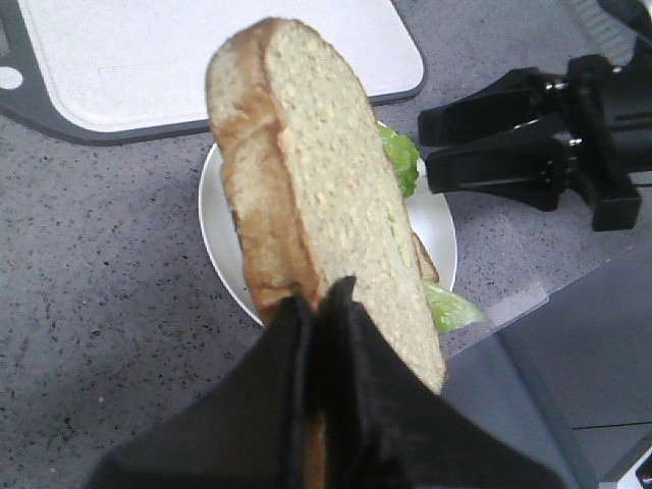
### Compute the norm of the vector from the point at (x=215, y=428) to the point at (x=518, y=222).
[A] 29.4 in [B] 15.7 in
B

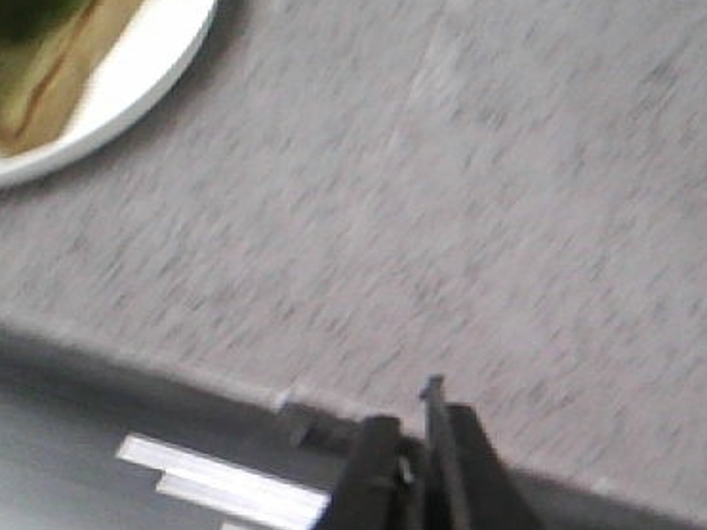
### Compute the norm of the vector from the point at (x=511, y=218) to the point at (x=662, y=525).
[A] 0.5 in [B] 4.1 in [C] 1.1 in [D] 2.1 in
B

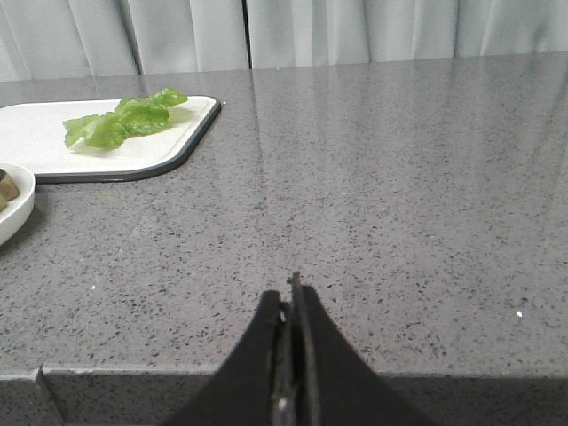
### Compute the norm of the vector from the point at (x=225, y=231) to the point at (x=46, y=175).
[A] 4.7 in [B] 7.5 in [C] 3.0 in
B

